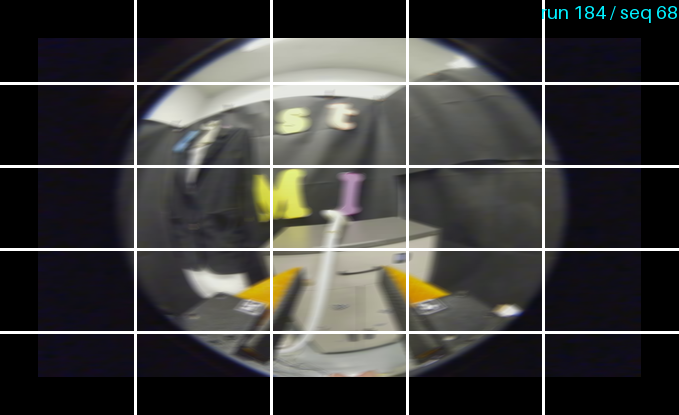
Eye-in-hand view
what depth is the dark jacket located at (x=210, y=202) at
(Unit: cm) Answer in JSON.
{"answer_cm": 34.2}

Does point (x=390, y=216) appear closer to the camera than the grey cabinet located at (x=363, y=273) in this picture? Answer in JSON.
{"answer": false}

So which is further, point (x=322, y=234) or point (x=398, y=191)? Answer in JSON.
{"answer": "point (x=398, y=191)"}

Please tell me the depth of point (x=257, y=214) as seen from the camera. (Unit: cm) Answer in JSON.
{"answer_cm": 47.0}

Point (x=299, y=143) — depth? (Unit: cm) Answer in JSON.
{"answer_cm": 78.5}

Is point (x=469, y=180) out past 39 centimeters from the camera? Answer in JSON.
{"answer": true}

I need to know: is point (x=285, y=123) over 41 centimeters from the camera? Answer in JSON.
{"answer": true}

